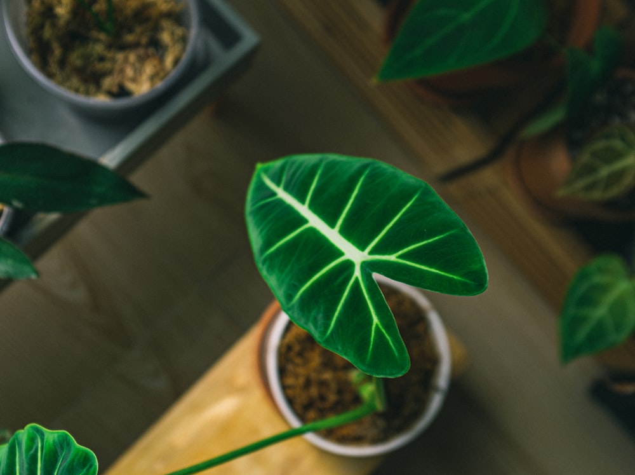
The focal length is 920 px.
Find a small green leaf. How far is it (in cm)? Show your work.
Pixel: (352, 245)
Edges: (249, 186), (476, 293)
Apparent span = sqrt((476 - 249)^2 + (293 - 186)^2) = 251 px
Actual span ≈ 12.8 cm
Depth = focal length * actual span / apparent span = 920 * 12.8 / 251 = 46.9 cm
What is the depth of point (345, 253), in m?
0.472
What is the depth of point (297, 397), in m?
0.626
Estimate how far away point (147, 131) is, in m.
0.623
